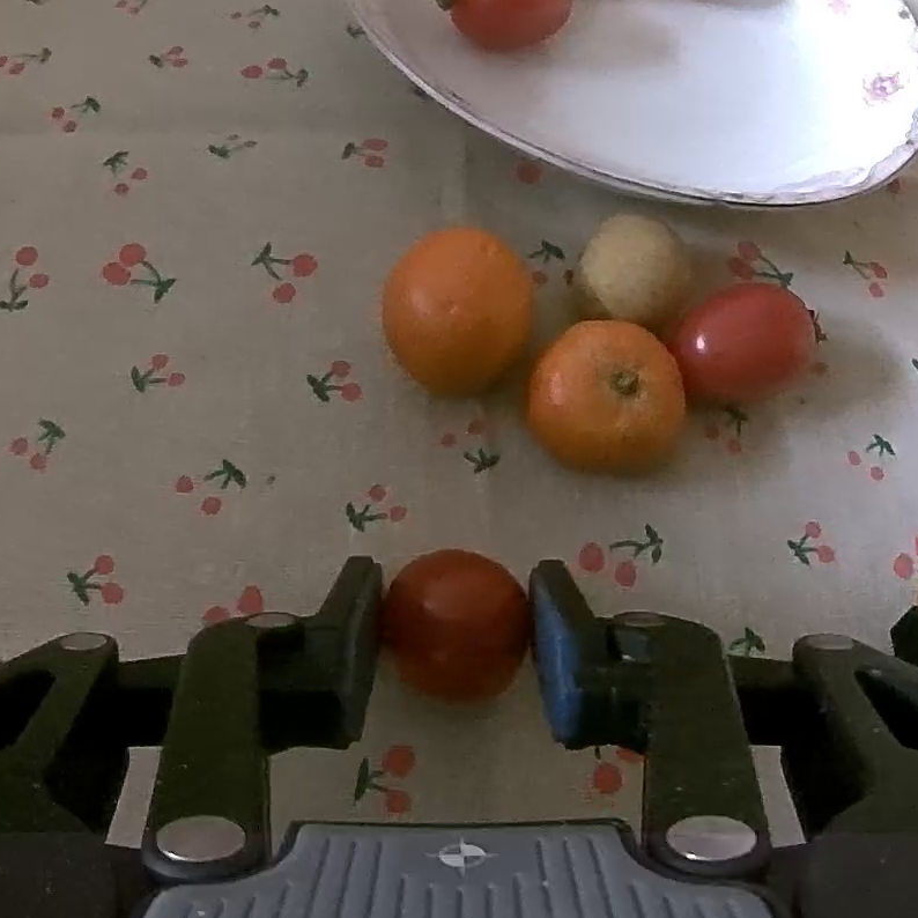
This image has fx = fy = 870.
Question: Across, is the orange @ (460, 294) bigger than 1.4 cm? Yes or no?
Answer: yes

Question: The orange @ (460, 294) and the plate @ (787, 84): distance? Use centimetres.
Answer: 15.2 cm

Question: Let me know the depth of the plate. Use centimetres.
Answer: 25.4 cm

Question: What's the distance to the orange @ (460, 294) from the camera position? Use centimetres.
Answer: 17.7 cm

